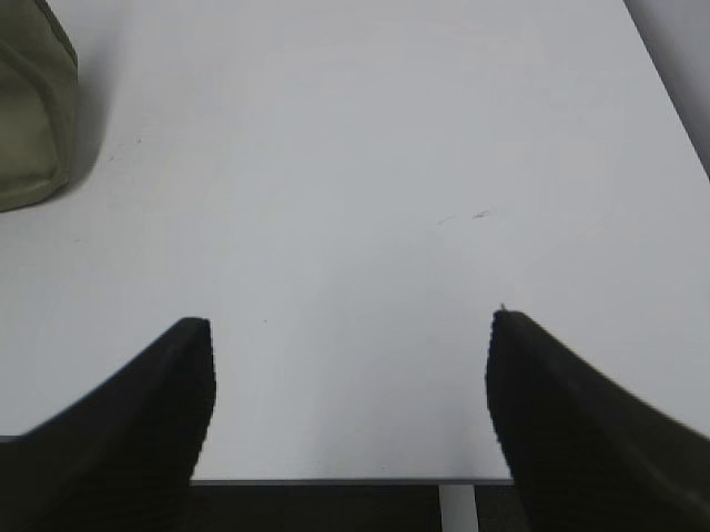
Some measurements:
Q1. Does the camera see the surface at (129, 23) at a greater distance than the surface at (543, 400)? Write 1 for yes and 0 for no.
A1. 1

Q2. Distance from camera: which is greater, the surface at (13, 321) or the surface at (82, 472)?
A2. the surface at (13, 321)

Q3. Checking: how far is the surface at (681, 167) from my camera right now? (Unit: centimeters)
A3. 41.5 cm

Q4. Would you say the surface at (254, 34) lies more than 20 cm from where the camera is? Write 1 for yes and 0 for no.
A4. 1

